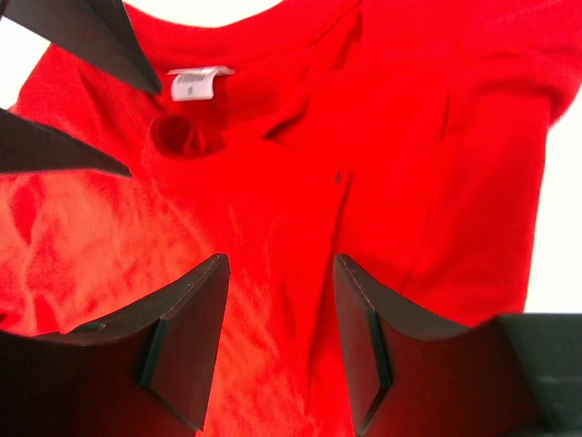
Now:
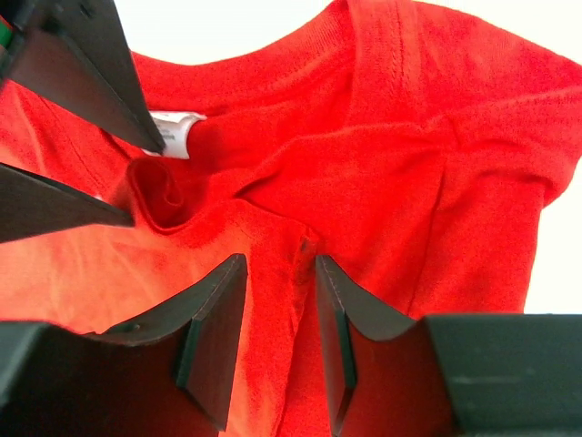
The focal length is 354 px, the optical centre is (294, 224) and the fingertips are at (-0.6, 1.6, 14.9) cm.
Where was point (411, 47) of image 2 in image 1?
out of view
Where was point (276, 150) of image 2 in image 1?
[296, 94]
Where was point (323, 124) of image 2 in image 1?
[339, 64]
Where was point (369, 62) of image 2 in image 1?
[374, 0]
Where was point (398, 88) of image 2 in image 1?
[405, 18]
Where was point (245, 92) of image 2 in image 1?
[268, 44]
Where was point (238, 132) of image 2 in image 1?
[264, 81]
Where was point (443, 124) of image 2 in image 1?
[447, 46]
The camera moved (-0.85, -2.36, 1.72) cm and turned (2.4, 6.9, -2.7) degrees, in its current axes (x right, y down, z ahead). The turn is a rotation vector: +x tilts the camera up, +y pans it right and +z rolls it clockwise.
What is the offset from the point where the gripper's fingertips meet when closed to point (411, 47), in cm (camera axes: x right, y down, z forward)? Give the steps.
Match in image 1: out of view, so can't triangulate
Estimated depth ≈ 13.0 cm
Right of the camera = (x - centre x) * depth / focal length = (411 - 294) * 13.0 / 354 = 4.3 cm
Down from the camera = (y - centre y) * depth / focal length = (47 - 224) * 13.0 / 354 = -6.5 cm
From the fingertips = (right, down, depth) - fingertips = (4.3, -6.5, 13.0) - (-0.6, 1.6, 14.9) = (4.9, -8.1, -1.9) cm
Would the fingertips close on that exact spot? no
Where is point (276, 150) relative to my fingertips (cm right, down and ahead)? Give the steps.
Match in image 1: (296, 94)
Lens distortion: small
With the camera's turn undone = (296, 94) rotated by (-2.4, -6.9, 2.7) degrees = (259, 109)
Disparity in y = 109 - 150 = -41 px
Pixels from centre = 109 - 224 = -115 px
Depth = (focal length * move down - pixels from centre * move ahead) / disparity = (354 * (-2.36) - (-115) * 1.72) / (-41) = (-835.44 - (-197.8)) / (-41) = -637.64 / (-41) = 15.6 cm
Right of the camera = (x - centre x) * depth / focal length = (276 - 294) * 15.6 / 354 = -0.8 cm
Down from the camera = (y - centre y) * depth / focal length = (150 - 224) * 15.6 / 354 = -3.3 cm
From the fingertips = (right, down, depth) - fingertips = (-0.8, -3.3, 15.6) - (-0.6, 1.6, 14.9) = (-0.2, -4.9, 0.7) cm
Would the fingertips close on that exact spot? no
